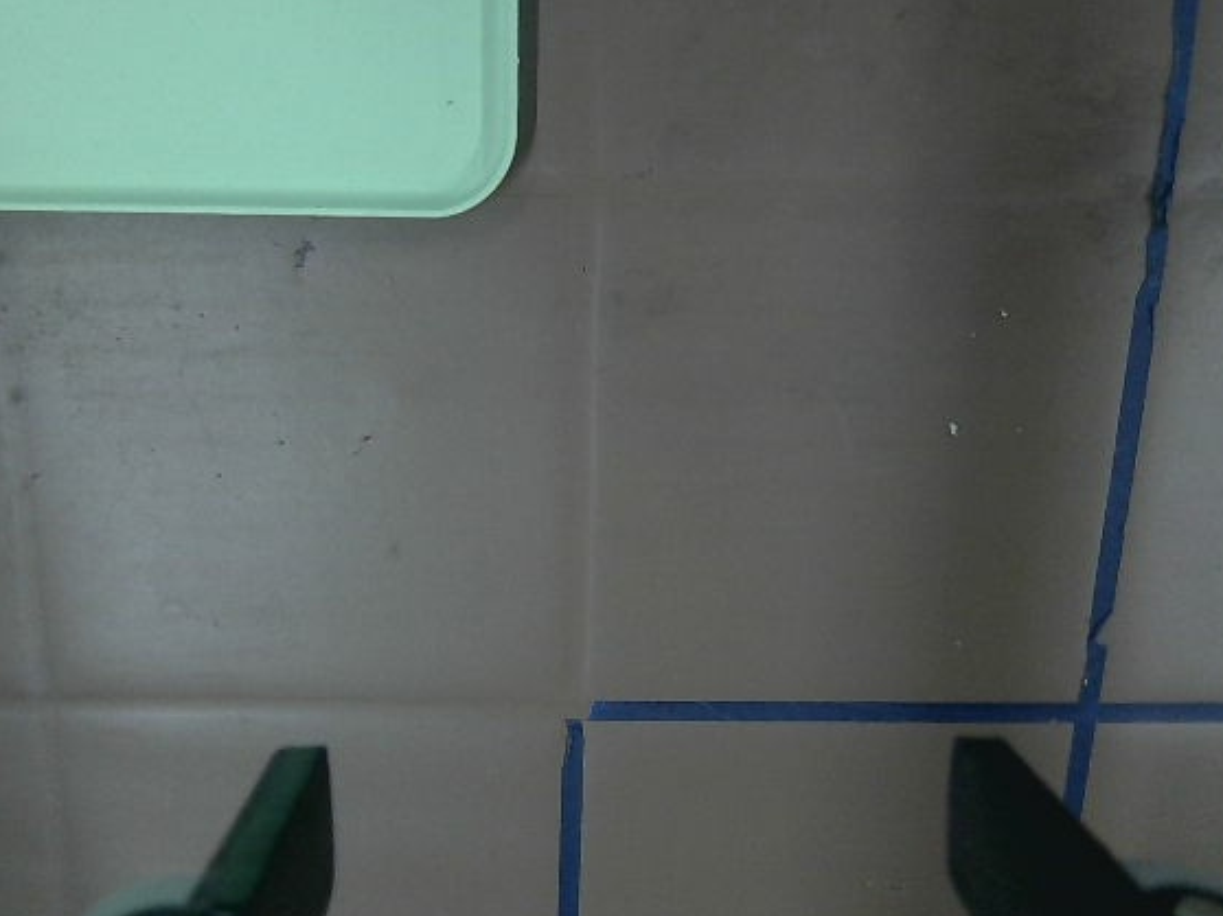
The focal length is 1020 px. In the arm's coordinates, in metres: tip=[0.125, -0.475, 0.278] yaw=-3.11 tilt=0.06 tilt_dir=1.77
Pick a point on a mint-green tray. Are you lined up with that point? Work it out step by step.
Mint-green tray: at (152, 42)
Going straight down, the gripper lands at: (585, 432)
Error right in the image: about -0.166 m
Error up in the image: about 0.161 m
Image right, in the arm's axes = (cos(yaw), sin(yaw)) = (cos(-3.11), sin(-3.11)) = (-1.000, -0.032)
Image up, in the arm's axes = (-sin(yaw), cos(yaw)) = (0.032, -1.000)
Move = error right * image right + error up * image up = -0.166 * (-1.000, -0.032) + 0.161 * (0.032, -1.000) = (0.171, -0.156) m
New position = tip + move = (0.125, -0.475) + (0.171, -0.156) = (0.296, -0.631) m
Distance to move = sqrt(0.171^2 + (-0.156)^2) = 0.231 m
Lined up (within 0.02 m)? 0.231 >= 0.02, so no
